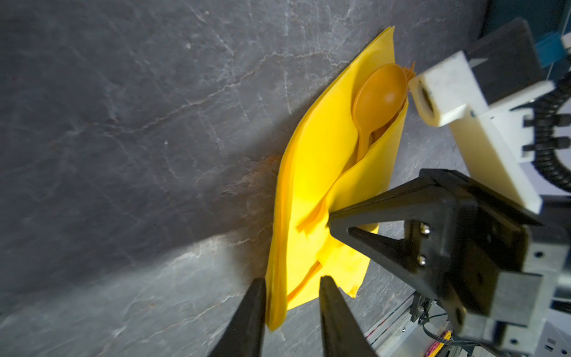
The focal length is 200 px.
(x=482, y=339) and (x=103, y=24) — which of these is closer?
(x=103, y=24)

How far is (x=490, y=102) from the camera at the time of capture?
0.103m

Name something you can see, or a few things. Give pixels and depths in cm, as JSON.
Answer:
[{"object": "utensils", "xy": [304, 281], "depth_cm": 16.4}, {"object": "orange-brown spoon", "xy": [378, 95], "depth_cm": 14.2}]

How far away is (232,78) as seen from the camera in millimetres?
97

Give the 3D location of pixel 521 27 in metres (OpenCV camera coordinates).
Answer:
(0.108, -0.065, 0.093)

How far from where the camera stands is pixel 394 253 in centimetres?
14.9

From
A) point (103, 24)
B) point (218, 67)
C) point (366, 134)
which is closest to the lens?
point (103, 24)

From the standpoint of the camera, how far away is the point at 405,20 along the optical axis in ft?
0.516

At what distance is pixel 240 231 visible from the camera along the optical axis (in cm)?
12.3

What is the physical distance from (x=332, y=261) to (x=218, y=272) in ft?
0.311

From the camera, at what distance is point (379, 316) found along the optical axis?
29.6cm

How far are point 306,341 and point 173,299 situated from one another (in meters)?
0.150

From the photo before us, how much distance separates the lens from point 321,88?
12.9 centimetres

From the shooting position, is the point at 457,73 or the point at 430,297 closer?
the point at 457,73

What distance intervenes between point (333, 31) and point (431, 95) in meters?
0.067

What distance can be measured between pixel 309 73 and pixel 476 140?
0.102 meters

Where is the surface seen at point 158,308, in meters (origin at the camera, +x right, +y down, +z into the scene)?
(-0.069, 0.066, 0.106)

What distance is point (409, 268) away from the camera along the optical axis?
0.453 ft
